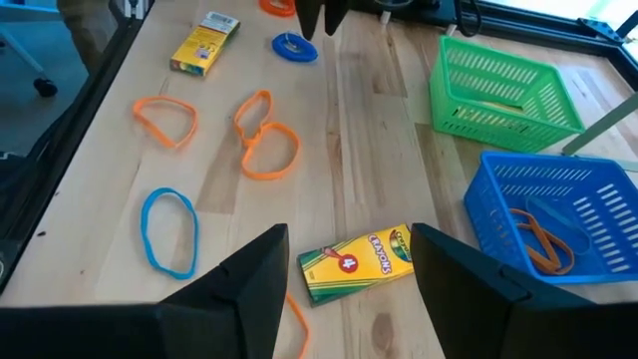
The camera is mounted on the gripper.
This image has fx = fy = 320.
lateral correction for the crayon box at (357, 262) (millimeters):
right by 14
the crayon box at (357, 262) forward offset from the fingertips along the tool axis (millimeters):
113
